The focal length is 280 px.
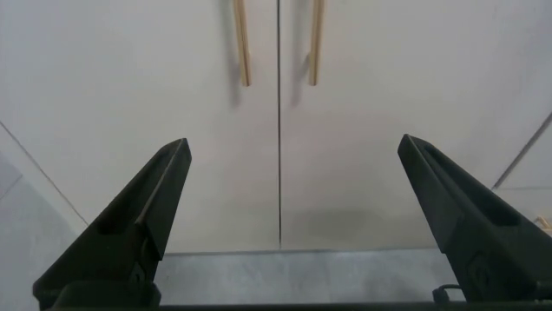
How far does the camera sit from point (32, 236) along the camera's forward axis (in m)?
0.477

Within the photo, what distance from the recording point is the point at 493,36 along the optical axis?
12.25 inches

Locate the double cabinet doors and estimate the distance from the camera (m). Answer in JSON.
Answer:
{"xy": [279, 121], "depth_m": 0.383}

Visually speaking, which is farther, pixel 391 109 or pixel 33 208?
pixel 33 208

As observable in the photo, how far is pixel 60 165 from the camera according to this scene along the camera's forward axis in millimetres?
429

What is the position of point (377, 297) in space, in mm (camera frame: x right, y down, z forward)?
(248, 345, 674)

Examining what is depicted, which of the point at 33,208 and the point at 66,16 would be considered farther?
the point at 33,208

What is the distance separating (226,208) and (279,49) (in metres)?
0.317

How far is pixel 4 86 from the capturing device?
0.332 metres

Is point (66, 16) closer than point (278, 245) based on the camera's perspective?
Yes

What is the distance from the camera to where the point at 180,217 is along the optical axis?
53.8 centimetres

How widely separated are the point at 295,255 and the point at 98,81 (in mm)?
603

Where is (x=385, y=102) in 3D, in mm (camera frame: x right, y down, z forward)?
(144, -70, 367)

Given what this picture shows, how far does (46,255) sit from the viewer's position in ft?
1.660

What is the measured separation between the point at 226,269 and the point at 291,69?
568mm

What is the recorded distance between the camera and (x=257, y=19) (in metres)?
0.288

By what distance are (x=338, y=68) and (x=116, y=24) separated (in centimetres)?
24.3

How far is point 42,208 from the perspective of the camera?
496 mm
